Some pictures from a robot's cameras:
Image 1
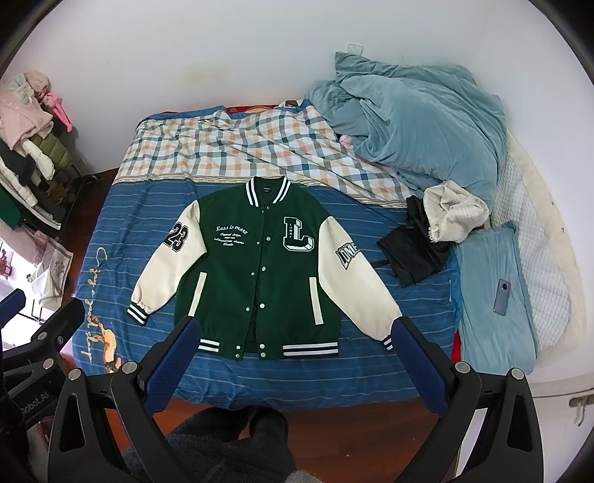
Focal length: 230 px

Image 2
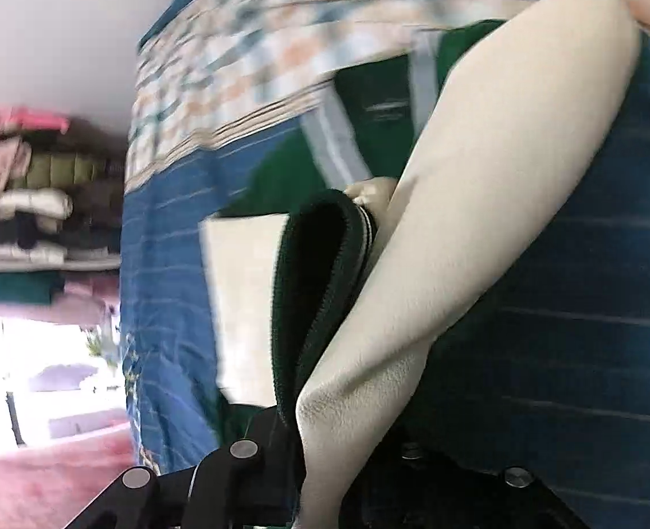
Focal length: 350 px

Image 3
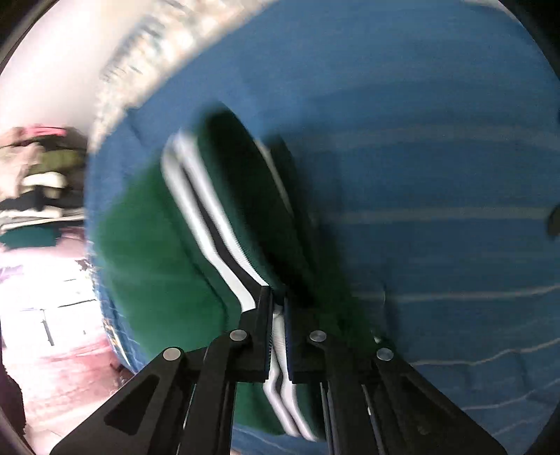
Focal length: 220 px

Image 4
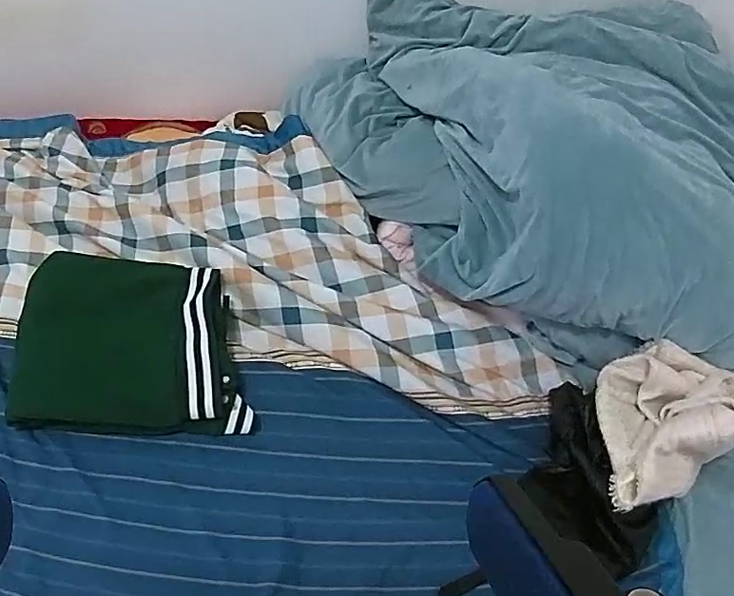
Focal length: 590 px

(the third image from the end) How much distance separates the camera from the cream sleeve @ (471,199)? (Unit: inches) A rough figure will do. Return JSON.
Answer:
{"result_in": 3}
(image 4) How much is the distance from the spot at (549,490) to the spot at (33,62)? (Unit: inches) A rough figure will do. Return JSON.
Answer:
{"result_in": 62}
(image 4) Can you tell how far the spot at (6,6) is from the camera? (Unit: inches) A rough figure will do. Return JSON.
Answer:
{"result_in": 39}
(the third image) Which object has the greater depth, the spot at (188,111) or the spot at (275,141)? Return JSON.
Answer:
{"result": "spot at (188,111)"}
